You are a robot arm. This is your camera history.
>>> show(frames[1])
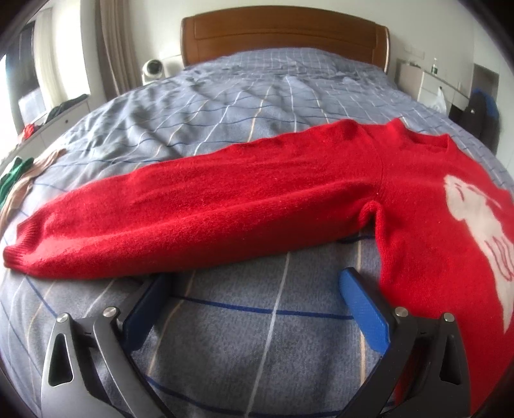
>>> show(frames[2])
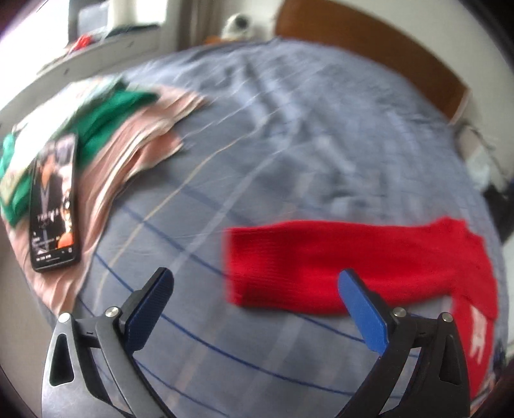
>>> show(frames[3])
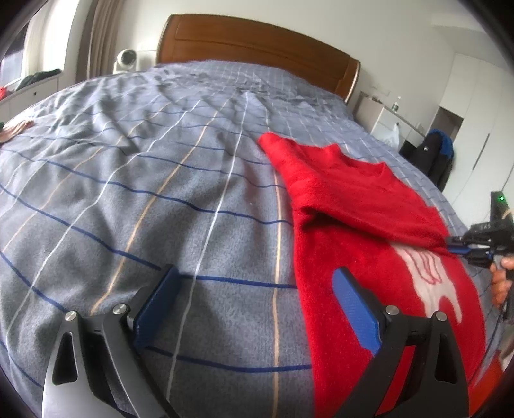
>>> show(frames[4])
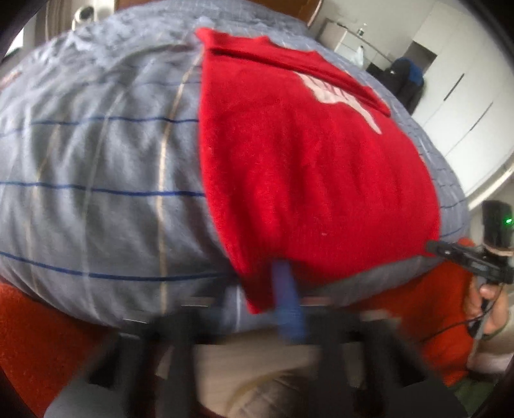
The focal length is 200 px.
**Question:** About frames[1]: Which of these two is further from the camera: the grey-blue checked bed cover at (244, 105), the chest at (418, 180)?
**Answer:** The grey-blue checked bed cover.

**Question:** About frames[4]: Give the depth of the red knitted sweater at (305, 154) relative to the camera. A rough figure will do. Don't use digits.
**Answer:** Thirteen centimetres.

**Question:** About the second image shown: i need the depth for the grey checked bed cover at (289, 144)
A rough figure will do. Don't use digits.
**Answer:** Twenty-five centimetres.

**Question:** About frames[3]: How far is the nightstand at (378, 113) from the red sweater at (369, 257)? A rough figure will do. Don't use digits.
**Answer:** One hundred sixty-nine centimetres.

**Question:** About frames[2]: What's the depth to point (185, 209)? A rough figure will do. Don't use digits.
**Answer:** Sixteen centimetres.

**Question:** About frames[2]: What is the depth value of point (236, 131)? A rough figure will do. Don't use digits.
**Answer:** Twenty-four centimetres.

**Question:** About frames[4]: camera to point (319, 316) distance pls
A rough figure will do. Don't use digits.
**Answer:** Seven centimetres.

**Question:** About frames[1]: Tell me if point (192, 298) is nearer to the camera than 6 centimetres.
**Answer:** No.

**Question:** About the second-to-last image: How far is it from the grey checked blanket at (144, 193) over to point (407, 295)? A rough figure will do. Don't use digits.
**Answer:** Twenty-one centimetres.

